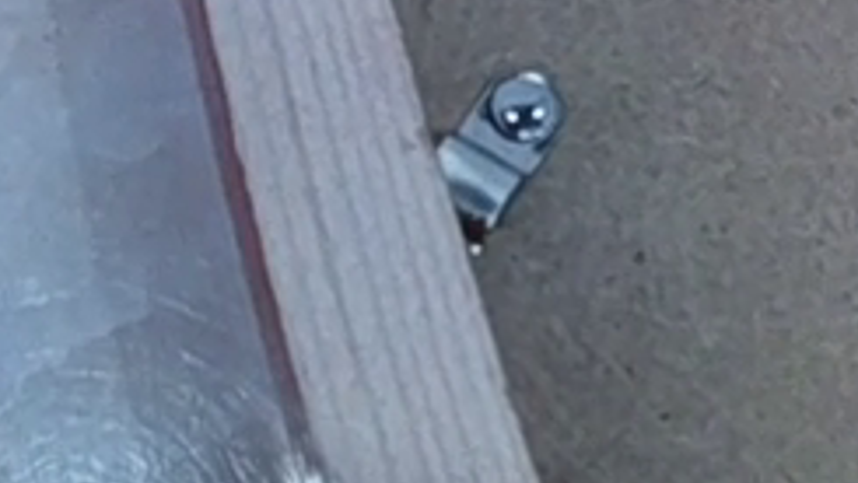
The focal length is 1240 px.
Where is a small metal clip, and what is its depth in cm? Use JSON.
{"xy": [499, 148], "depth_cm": 11.3}
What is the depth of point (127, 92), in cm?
11.4
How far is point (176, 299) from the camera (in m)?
0.110
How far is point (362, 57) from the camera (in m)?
0.114
